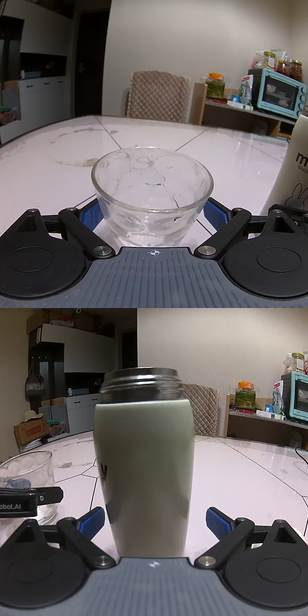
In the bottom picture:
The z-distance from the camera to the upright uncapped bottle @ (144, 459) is 3.5in.
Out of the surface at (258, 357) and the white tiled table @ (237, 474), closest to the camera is the white tiled table @ (237, 474).
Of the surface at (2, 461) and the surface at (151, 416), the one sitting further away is the surface at (2, 461).
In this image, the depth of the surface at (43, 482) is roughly 6.8in.
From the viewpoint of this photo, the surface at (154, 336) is 47.5in away.
